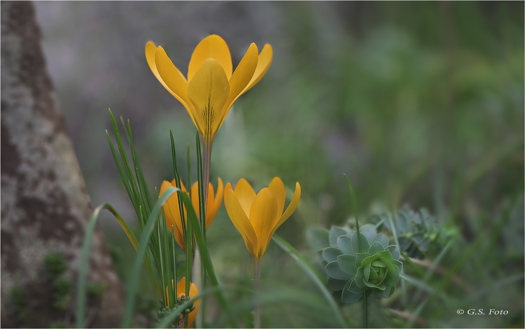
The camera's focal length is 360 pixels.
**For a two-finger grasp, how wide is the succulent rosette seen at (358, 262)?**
~49 mm

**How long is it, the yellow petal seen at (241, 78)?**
~38 mm

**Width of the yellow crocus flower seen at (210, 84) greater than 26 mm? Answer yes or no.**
Yes

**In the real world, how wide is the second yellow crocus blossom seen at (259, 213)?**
~36 mm

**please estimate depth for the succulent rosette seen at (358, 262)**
~170 mm

